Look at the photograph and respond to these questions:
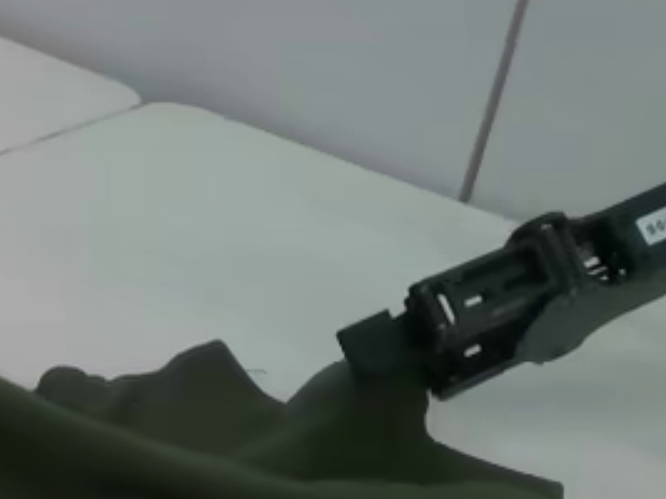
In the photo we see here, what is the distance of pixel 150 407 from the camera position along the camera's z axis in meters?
0.499

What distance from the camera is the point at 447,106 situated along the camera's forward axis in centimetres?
81.3

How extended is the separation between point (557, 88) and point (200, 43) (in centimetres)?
20.6

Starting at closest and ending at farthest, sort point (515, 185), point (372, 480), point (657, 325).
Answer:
point (372, 480) → point (657, 325) → point (515, 185)

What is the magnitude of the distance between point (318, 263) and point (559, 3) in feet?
0.676

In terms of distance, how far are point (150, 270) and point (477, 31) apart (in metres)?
0.259

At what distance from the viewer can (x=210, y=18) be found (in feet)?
2.783

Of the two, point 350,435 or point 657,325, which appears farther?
point 657,325

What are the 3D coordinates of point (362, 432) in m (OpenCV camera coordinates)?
(0.009, 0.057, 0.479)

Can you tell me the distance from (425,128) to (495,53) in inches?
2.27

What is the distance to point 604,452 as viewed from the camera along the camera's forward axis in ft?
1.874

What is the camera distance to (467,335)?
48.9 centimetres

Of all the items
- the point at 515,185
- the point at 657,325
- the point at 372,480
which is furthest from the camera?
the point at 515,185

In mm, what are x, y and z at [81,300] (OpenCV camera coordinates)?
(-96, 19, 582)

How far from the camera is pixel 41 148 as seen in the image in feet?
2.382

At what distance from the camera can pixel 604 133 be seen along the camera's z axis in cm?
78.5

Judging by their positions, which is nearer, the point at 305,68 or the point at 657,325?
the point at 657,325

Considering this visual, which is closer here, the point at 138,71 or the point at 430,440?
the point at 430,440

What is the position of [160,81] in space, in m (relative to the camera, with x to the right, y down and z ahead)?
(-0.099, -0.097, 0.868)

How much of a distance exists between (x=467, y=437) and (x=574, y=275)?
0.095 meters

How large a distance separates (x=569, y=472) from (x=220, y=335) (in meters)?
0.141

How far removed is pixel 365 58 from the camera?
823 millimetres

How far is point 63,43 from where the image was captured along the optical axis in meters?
0.884
